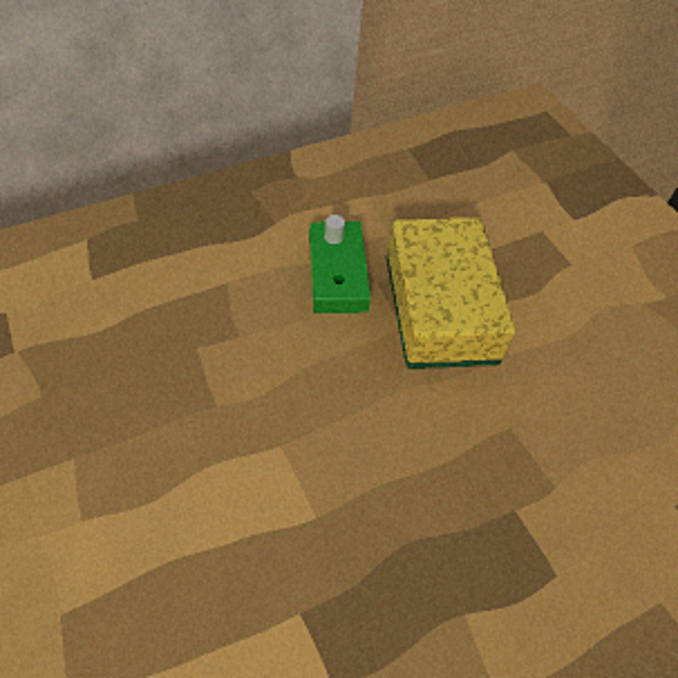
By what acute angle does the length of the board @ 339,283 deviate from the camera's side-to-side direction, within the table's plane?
86°
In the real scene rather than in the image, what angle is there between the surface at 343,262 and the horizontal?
0°
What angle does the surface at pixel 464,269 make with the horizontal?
0°
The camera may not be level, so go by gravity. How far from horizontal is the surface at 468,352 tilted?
90°
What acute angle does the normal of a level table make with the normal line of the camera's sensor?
33°
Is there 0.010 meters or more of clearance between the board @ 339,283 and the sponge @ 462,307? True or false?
true
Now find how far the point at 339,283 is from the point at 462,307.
0.083 meters
